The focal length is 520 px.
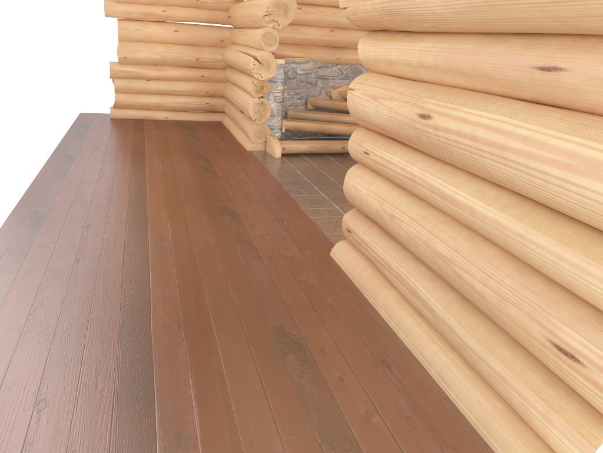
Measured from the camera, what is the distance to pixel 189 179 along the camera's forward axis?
22.7 feet

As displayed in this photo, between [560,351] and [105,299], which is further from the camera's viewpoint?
[105,299]

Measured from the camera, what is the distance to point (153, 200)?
5.98 m

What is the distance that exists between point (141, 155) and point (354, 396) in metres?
6.14

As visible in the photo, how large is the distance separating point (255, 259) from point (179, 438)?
2200 mm

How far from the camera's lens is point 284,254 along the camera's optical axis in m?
4.75

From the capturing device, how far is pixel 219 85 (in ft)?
37.3

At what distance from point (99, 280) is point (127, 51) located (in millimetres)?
7876

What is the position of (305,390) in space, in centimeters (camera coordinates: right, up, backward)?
(2, -92, -294)

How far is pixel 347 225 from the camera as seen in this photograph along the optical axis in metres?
4.62

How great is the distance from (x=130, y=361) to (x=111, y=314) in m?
0.59

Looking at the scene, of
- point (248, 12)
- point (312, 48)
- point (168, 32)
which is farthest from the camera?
point (168, 32)

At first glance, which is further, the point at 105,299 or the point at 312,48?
the point at 312,48

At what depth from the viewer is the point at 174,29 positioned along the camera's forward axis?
10.7 m

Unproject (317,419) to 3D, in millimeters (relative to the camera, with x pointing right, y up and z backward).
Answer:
(81, -1002, -2722)

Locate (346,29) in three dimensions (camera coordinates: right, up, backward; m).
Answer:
(0.85, 3.72, -9.87)

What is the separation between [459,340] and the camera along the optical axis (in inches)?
117

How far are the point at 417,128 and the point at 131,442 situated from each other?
95.0 inches

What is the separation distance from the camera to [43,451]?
2.39 metres

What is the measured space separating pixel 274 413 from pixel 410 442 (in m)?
0.70

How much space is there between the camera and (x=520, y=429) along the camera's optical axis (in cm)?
254

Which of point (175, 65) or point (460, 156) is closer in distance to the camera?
point (460, 156)

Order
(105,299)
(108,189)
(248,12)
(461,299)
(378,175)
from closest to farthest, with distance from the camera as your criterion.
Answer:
(461,299) → (105,299) → (378,175) → (108,189) → (248,12)
